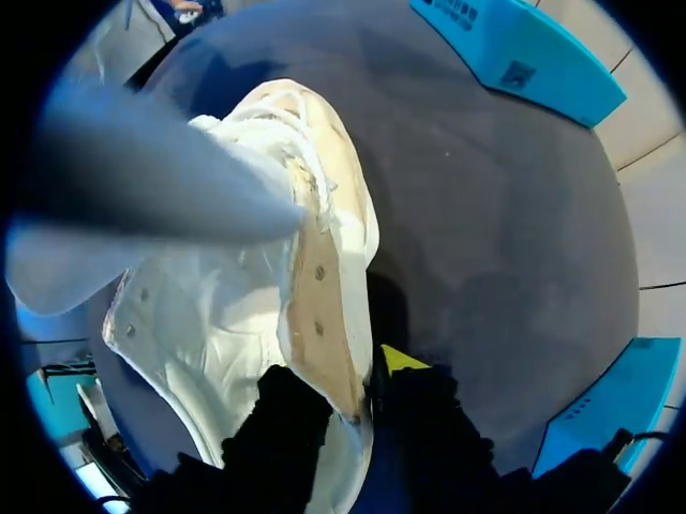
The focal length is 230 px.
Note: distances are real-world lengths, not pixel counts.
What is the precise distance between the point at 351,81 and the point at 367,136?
0.280ft

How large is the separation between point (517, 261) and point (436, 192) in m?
0.09

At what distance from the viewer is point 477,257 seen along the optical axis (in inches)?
6.27

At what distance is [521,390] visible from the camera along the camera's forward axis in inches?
5.66

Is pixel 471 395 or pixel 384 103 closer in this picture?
pixel 471 395

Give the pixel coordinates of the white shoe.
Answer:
(237, 322)

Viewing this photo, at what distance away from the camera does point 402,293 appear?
156 millimetres

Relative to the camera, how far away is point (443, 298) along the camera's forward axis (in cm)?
15.5

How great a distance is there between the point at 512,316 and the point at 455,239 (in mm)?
84

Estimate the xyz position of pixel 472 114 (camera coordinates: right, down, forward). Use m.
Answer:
(0.121, -0.159, 0.178)

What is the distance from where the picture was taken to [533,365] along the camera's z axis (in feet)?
0.48

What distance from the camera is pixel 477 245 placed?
160 millimetres

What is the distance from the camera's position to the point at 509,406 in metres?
0.14

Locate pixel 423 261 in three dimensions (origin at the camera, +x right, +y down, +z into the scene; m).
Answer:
(0.048, -0.001, 0.159)

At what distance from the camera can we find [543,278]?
15.7cm

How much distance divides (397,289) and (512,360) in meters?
0.12
